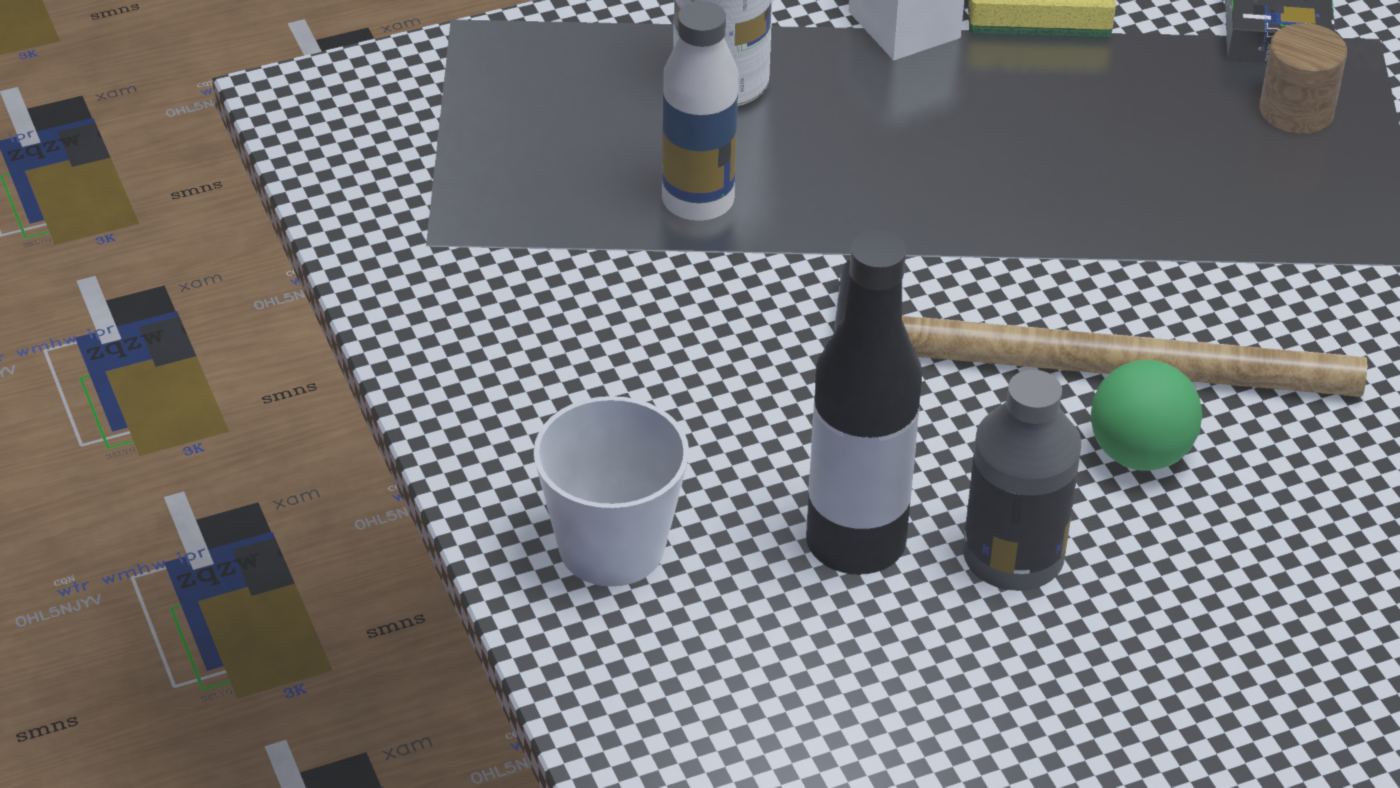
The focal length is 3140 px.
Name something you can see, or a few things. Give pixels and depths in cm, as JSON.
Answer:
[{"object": "hammer", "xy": [1126, 351], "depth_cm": 194.8}, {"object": "bottle", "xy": [865, 419], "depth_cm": 175.3}]

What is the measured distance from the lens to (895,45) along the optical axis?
7.132 feet

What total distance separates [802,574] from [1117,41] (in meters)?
0.554

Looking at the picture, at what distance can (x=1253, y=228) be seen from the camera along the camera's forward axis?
6.774ft

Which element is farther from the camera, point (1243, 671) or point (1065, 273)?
point (1065, 273)

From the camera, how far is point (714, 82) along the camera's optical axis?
198.5cm

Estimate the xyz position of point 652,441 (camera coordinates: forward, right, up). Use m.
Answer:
(1.835, -0.028, -0.028)

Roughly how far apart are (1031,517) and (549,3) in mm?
627

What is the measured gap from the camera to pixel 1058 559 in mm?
1834

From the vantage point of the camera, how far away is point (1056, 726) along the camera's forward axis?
1765mm

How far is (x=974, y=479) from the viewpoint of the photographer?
1803 mm

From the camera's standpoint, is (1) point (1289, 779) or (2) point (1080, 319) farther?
(2) point (1080, 319)

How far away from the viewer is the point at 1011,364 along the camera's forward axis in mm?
1962

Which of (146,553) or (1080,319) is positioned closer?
(1080,319)

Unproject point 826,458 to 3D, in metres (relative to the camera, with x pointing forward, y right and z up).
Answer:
(1.788, 0.072, -0.037)

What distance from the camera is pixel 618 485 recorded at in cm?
186.3

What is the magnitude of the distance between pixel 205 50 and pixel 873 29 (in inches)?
48.96

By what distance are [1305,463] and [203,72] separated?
5.346 ft
